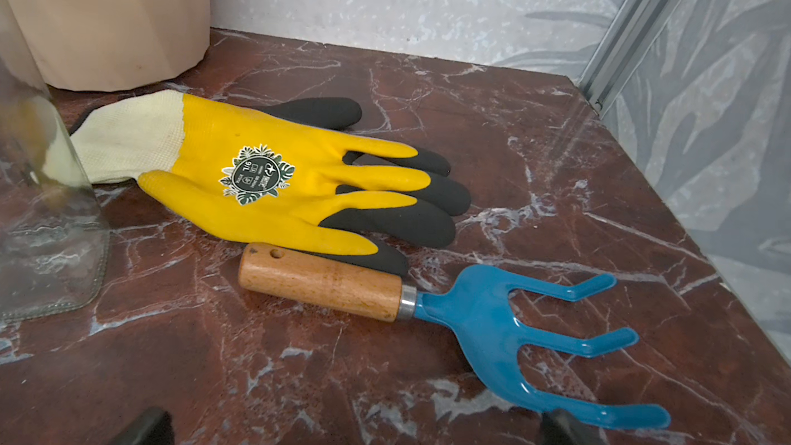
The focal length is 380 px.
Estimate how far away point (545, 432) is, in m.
0.09
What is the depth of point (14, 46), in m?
0.14
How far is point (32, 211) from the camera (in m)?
0.15
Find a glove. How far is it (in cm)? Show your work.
Location: (256, 175)
Opposite edges: (77, 126), (468, 205)
Span in pixels = √((468 - 77)² + (205 - 126)²) = 399 px
Real span ≈ 24.5 cm
Depth = focal length × real span / span in pixels = 380 × 24.5 / 399 = 23.3 cm
